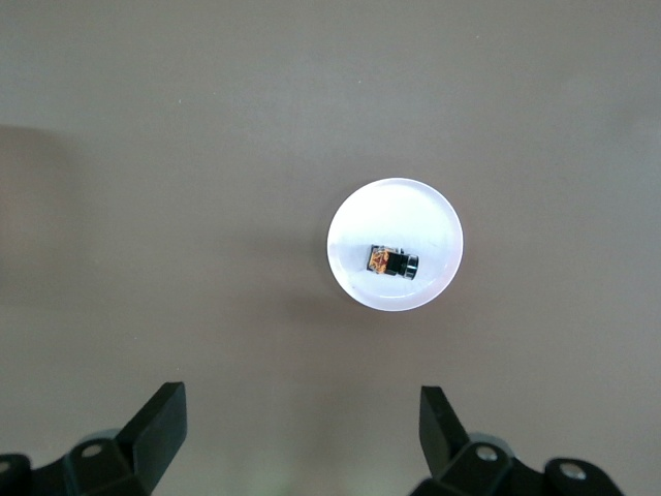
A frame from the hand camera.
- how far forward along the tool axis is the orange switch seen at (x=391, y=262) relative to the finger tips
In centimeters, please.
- Around 38.0 centimeters.
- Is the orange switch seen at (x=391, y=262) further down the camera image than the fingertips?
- No.
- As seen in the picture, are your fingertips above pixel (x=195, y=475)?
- Yes.
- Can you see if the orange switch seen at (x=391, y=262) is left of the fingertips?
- No.
